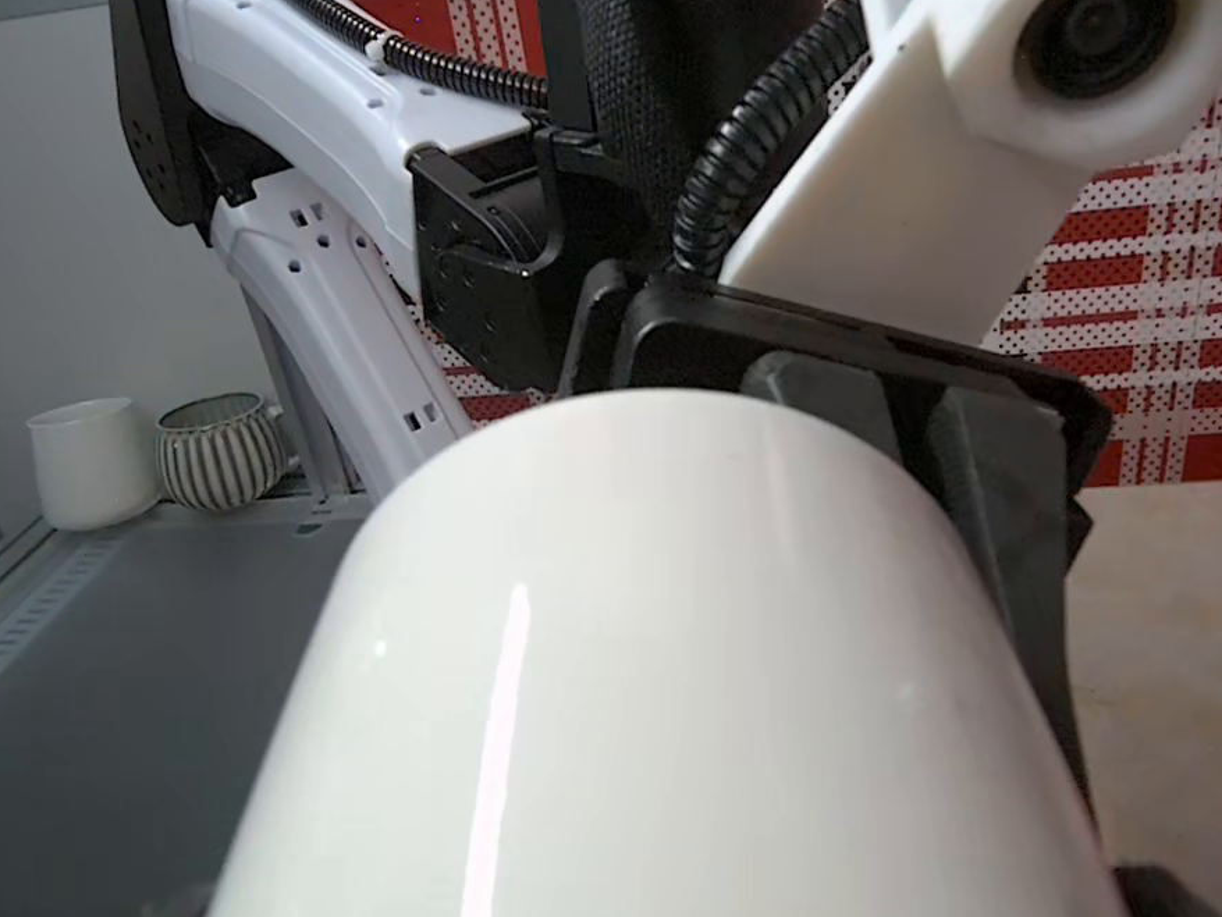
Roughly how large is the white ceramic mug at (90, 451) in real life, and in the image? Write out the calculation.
True size ≈ 10.0 cm
Edges: (80, 403), (105, 525)
Size in pixels = √((105 - 80)² + (525 - 403)²) = 125 px
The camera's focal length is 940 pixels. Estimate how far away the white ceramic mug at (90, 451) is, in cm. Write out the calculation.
Distance from the camera = focal length × true size / size in pixels = 940 × 10.0 / 125 = 75.2 cm
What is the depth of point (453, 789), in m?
0.07
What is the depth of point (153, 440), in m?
0.83
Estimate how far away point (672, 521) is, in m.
0.09
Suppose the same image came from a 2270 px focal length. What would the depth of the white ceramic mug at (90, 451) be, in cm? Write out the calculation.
Distance from the camera = focal length × true size / size in pixels = 2270 × 10.0 / 125 = 181.6 cm
